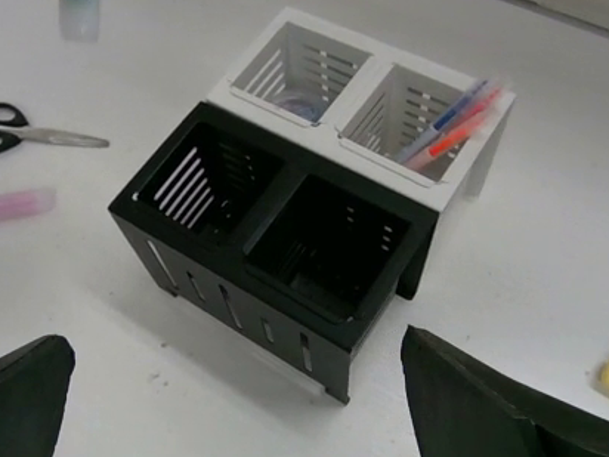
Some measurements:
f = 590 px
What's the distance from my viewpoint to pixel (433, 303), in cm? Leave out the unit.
47.4
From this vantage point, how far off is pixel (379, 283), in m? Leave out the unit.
0.343
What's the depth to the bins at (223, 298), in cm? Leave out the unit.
38.8
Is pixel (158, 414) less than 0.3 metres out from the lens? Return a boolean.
False
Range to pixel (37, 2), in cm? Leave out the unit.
68.9
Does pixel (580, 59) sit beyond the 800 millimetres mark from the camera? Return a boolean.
False
